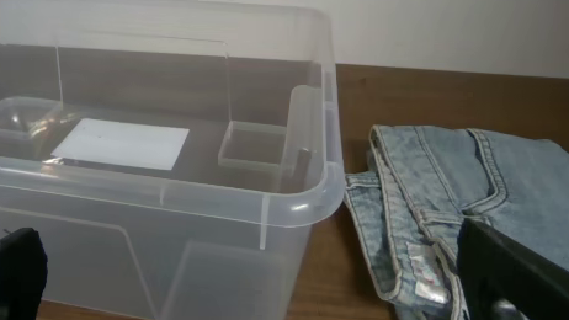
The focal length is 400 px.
Would the test x < width / 2 evaluate to true for the container at (112, 122)?
A: no
B: yes

B

Taking max over x of the image's centre point and the denim at (447, 176), which would be picked, the object or the centre?
A: the centre
B: the object

B

